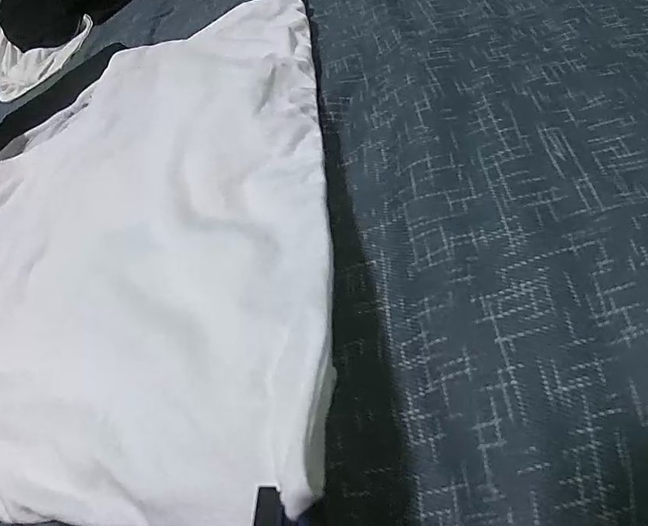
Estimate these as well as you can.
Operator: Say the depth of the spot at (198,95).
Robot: 0.280 meters
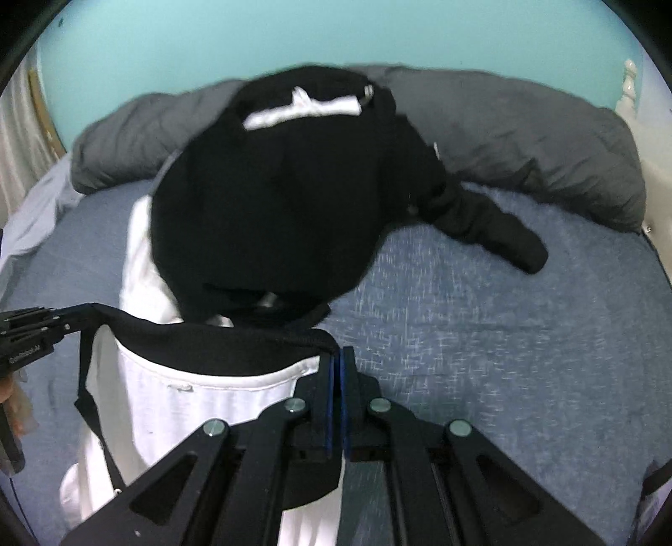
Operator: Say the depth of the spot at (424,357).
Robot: 0.246 meters
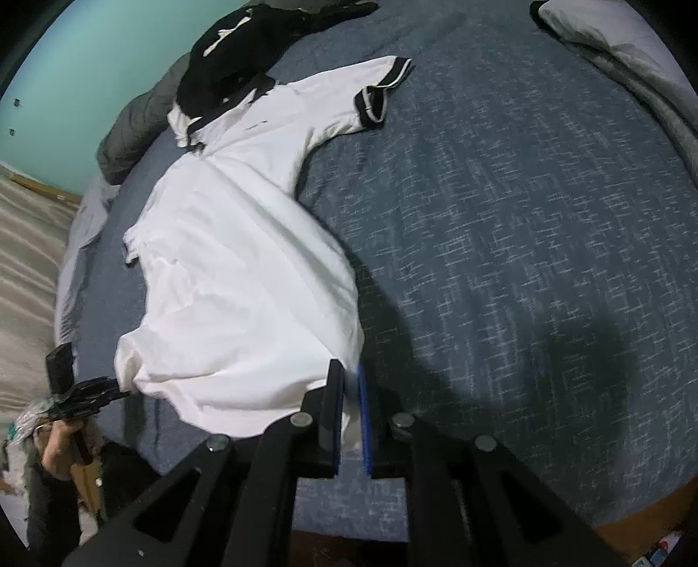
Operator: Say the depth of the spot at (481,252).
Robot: 0.162 meters
